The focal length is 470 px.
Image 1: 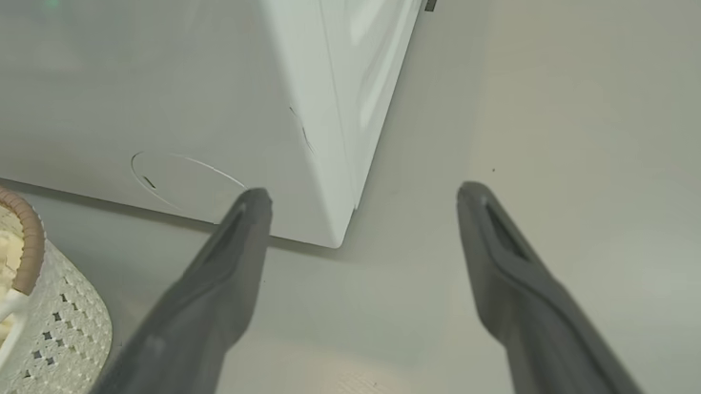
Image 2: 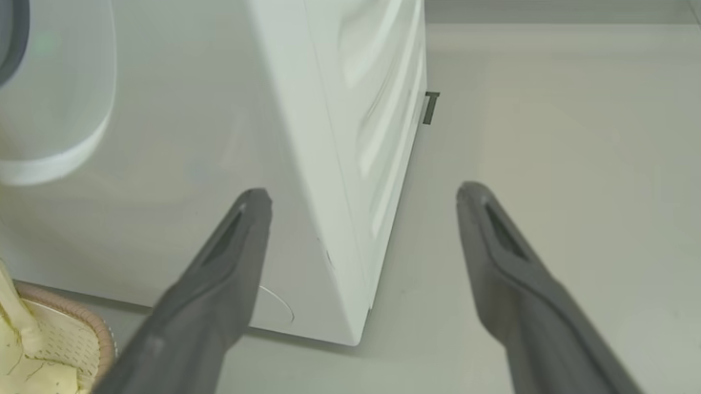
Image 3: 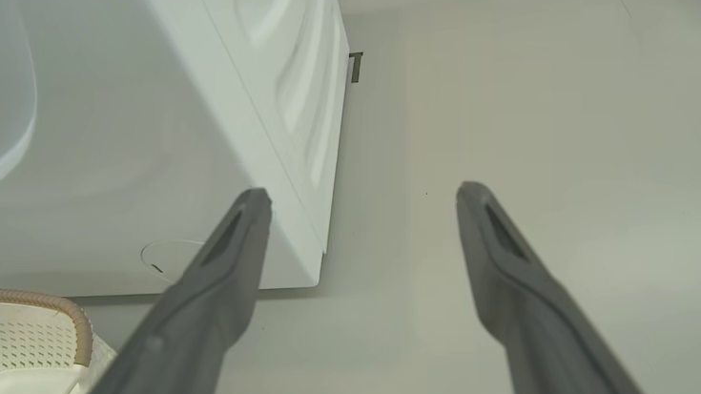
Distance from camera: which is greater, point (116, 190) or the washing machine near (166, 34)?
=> point (116, 190)
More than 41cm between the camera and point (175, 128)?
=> No
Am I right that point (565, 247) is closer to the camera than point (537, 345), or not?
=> No
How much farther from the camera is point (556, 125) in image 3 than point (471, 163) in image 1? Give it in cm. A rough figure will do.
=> 14
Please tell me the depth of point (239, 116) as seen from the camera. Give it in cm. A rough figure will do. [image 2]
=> 25
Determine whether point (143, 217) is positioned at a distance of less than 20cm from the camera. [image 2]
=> No
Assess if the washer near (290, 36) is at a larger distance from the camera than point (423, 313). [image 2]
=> No
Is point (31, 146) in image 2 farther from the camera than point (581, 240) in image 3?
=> No
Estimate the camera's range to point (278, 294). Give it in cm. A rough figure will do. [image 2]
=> 40
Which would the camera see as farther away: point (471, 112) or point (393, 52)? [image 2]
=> point (471, 112)
